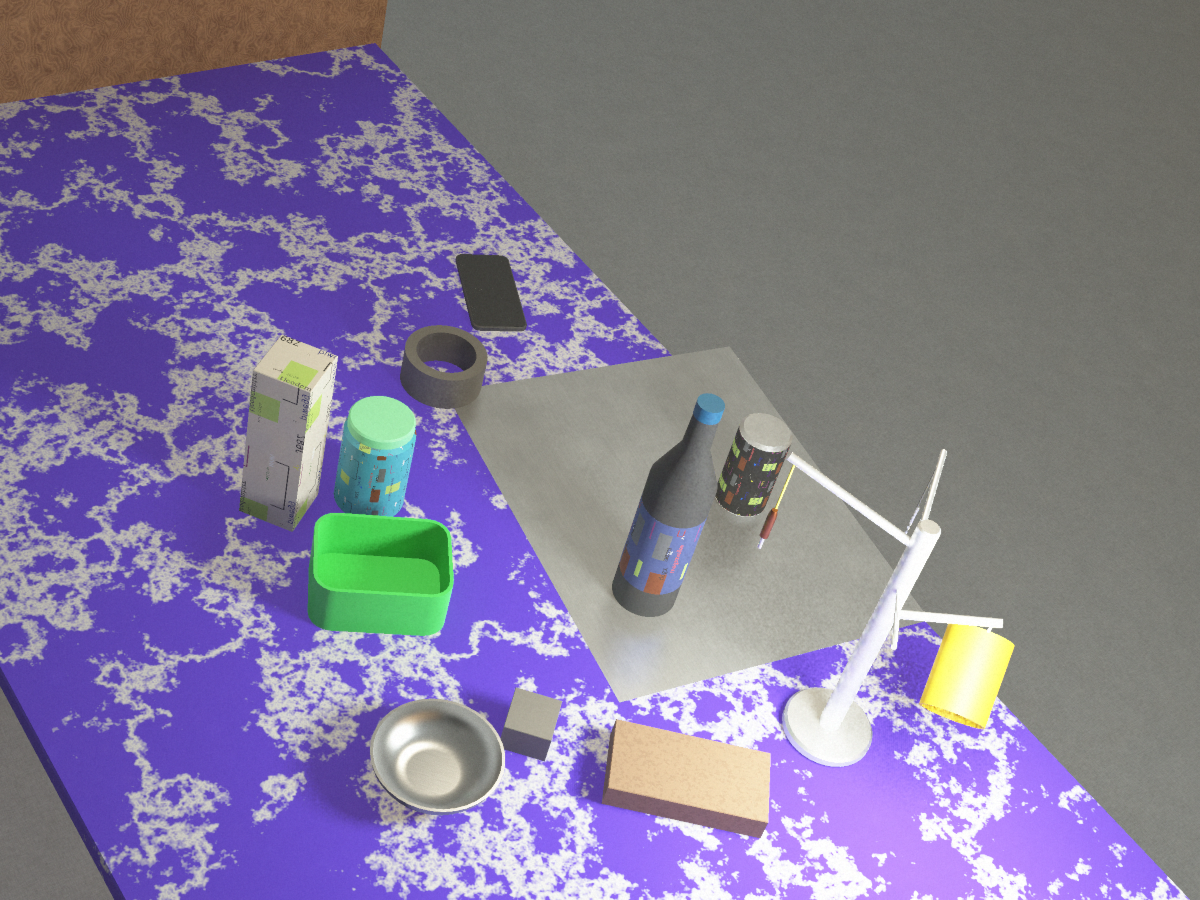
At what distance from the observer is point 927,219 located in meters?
4.221

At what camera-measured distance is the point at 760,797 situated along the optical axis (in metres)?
1.702

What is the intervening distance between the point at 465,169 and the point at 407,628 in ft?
2.950

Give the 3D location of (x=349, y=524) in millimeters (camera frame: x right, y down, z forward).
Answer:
(-276, 82, 1820)

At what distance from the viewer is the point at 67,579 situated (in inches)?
68.80

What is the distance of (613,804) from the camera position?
1688 millimetres

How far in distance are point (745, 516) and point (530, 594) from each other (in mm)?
316

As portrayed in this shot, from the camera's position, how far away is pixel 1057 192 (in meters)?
4.461

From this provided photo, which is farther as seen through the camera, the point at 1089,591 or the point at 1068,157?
the point at 1068,157

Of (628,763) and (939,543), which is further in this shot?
(939,543)

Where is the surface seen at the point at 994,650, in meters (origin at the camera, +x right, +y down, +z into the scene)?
(0.397, 0.202, 1.662)

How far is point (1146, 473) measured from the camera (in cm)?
366.5

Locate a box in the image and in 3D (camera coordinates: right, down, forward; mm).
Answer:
(687,779), at (90, 339, 1698)

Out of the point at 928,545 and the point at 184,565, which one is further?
the point at 184,565

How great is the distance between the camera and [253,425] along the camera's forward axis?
1.775 meters

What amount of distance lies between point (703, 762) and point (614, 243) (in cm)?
228.1

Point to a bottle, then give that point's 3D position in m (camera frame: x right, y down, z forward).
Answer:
(670, 517), at (0.076, 0.073, 1.777)

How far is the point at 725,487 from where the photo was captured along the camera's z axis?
202.3 cm

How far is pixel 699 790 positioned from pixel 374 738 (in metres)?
0.336
